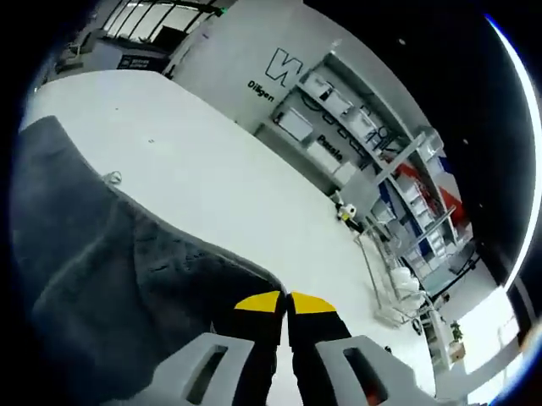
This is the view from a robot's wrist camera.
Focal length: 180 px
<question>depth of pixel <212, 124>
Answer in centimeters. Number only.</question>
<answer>63.5</answer>
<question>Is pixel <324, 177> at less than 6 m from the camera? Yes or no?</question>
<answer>Yes.</answer>
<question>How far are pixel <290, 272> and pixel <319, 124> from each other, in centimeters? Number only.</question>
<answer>241.1</answer>
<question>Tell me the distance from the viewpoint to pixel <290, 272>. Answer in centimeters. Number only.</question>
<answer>37.1</answer>
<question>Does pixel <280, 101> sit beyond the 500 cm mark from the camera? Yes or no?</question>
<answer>No.</answer>
